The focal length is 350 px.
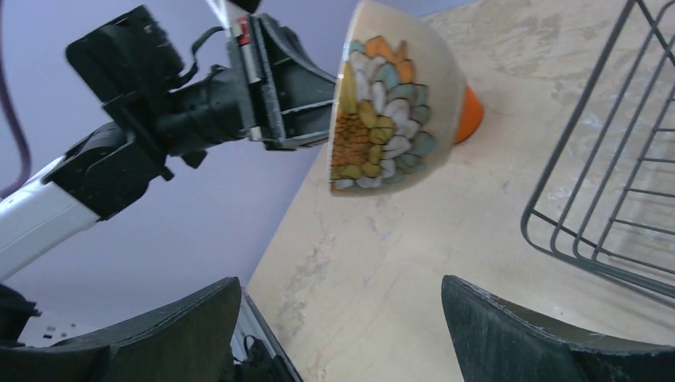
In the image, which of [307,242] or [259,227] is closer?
[307,242]

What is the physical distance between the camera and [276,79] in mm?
260

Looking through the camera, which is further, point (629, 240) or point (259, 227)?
point (259, 227)

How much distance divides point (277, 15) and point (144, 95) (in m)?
0.537

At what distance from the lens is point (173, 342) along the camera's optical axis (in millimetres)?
85

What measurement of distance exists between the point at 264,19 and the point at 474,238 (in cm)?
32.1

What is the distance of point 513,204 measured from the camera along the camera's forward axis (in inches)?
15.44

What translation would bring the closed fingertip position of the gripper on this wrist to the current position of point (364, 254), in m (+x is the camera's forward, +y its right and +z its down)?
(0.395, 0.034, 0.056)

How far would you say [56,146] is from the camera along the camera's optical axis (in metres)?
0.576

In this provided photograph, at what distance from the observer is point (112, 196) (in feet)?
0.948

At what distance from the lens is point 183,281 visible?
28.92 inches

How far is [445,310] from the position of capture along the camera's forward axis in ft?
0.450

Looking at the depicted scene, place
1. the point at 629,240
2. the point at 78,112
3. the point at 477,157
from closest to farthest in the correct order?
the point at 629,240 < the point at 477,157 < the point at 78,112

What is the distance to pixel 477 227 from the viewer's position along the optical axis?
41.4cm

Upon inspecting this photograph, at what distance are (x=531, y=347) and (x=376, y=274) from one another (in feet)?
1.427

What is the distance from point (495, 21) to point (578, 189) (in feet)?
1.135

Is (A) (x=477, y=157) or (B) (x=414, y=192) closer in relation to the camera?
(A) (x=477, y=157)

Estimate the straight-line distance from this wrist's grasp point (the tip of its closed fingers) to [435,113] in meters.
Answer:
0.093

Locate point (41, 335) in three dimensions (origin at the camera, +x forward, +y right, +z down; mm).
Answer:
(385, -340, 158)

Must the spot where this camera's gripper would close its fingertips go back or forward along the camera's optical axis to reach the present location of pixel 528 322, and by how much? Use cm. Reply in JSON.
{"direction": "back", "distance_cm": 6.2}

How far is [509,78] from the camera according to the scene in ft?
1.567

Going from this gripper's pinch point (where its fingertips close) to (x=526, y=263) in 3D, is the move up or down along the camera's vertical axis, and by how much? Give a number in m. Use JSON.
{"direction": "down", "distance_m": 0.034}

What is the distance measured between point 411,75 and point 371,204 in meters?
0.426

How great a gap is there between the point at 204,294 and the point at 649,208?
36.2cm

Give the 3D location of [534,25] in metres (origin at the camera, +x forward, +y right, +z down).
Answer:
(0.486, 0.272, -0.242)

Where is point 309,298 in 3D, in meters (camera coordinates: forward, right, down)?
(0.595, -0.059, 0.177)

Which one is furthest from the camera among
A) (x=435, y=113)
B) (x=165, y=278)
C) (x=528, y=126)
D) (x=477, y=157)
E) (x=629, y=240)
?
(x=165, y=278)
